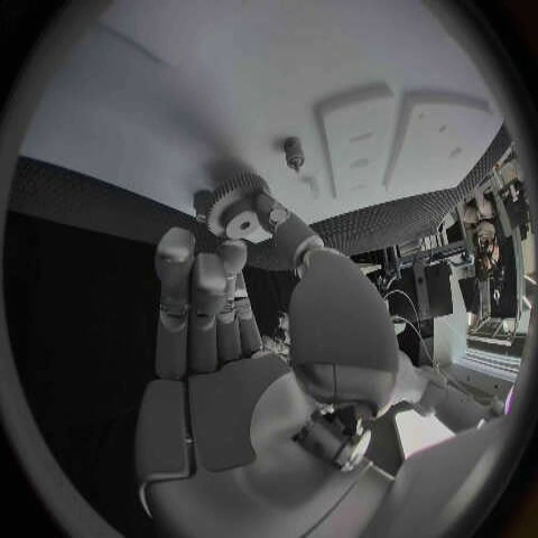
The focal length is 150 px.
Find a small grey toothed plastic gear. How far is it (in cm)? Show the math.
Position in the image: (246, 187)
Opposite edges: (206, 223), (260, 178)
Apparent size = sqrt((260 - 206)^2 + (223 - 178)^2) = 70 px
True size ≈ 5.6 cm
Distance = focal length * true size / apparent size = 150 * 5.6 / 70 = 12.0 cm
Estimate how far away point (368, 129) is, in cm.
7.4
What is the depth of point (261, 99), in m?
0.066
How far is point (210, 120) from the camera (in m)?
0.073
